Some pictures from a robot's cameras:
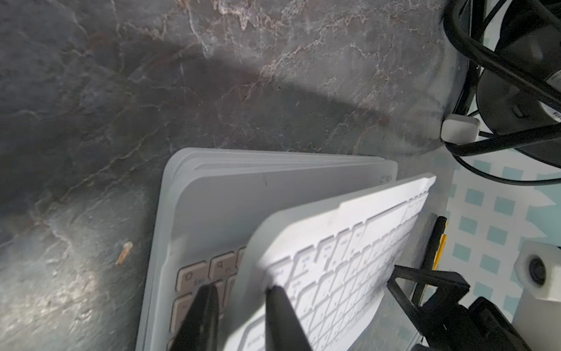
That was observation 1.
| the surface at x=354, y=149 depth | 26.6 cm |
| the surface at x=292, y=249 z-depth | 10.8 cm |
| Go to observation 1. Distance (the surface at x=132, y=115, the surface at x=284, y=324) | 8.0 cm |
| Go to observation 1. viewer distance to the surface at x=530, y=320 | 28.6 cm |
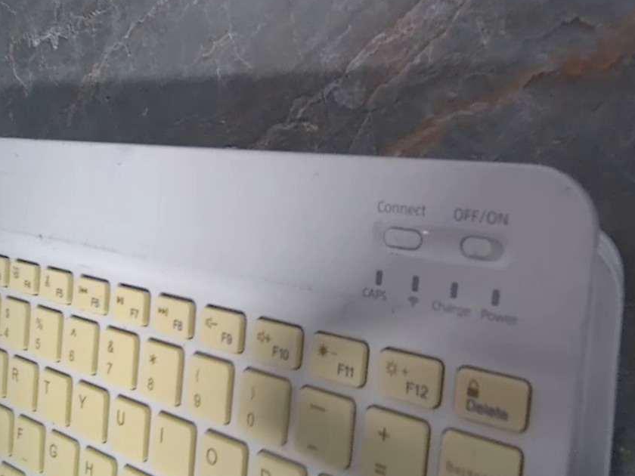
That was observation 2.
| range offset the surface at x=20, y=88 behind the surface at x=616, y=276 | 13.6 cm |
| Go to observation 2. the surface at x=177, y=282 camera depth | 12.8 cm |
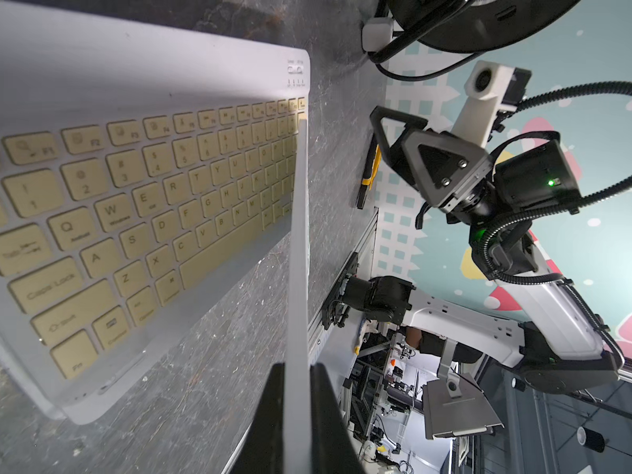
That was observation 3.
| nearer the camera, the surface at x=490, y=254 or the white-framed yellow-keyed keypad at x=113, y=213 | the white-framed yellow-keyed keypad at x=113, y=213 |
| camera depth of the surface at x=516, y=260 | 37.3 cm |
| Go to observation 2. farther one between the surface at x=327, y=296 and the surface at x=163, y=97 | the surface at x=163, y=97 |
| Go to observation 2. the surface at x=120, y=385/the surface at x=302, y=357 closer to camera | the surface at x=302, y=357 |
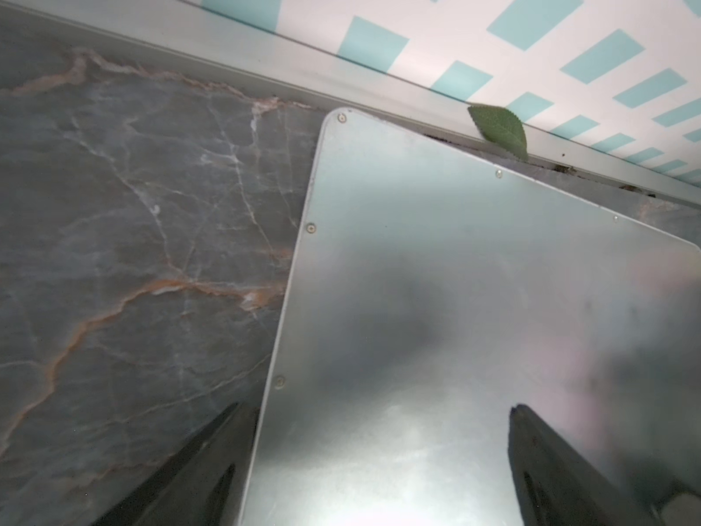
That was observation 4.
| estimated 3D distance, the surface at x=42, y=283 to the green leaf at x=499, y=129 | 23.0 cm |
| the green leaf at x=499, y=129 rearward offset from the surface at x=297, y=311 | 7.9 cm |
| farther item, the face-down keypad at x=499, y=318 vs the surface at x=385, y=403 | the face-down keypad at x=499, y=318 |
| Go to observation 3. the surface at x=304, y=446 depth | 6.3 cm |
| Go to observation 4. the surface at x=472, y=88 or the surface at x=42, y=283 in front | the surface at x=42, y=283 |
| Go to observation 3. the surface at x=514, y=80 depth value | 27.8 cm |
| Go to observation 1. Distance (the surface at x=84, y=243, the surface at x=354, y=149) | 21.5 cm |
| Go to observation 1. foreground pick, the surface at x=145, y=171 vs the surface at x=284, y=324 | the surface at x=284, y=324 |
